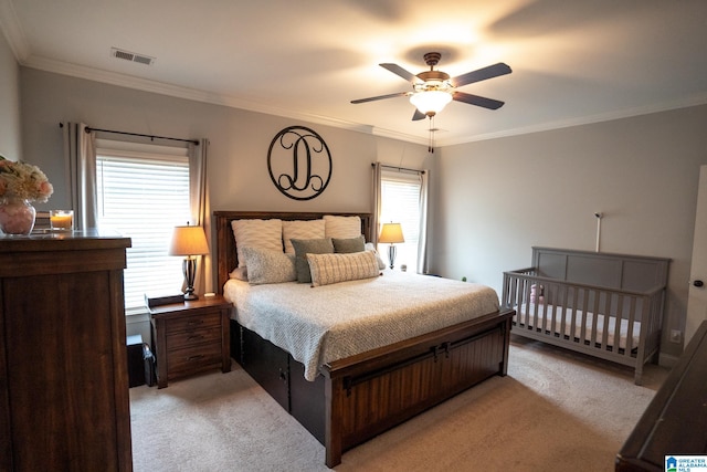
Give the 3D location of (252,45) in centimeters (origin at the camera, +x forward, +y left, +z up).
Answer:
(243, 71, 133)

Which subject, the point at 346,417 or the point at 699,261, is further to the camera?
the point at 699,261

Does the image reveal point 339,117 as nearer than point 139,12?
No

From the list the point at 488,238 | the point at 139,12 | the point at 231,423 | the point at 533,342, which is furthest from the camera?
the point at 488,238

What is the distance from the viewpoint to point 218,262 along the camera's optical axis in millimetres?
3615

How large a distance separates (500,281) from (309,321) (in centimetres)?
362

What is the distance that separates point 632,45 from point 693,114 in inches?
69.8

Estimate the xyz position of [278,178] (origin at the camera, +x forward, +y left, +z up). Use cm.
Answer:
(406, 87, 67)

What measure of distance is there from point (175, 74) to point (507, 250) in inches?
175

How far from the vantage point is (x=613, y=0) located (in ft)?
6.01

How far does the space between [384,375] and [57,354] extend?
175 centimetres

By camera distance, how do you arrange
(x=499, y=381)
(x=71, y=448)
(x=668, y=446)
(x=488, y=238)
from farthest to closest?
(x=488, y=238) → (x=499, y=381) → (x=71, y=448) → (x=668, y=446)

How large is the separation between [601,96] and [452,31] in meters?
2.11

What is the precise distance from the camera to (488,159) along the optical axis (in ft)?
16.5

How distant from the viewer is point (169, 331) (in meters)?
2.94

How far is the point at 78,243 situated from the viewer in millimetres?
1113

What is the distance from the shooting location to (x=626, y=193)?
3.79 meters

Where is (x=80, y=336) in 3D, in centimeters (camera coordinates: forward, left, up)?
(115, 91, -33)

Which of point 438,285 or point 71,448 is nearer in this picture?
point 71,448

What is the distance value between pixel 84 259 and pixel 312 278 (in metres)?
2.16

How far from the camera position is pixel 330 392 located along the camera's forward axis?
2051 mm

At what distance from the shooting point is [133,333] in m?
3.27

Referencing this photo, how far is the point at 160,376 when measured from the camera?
2928 millimetres
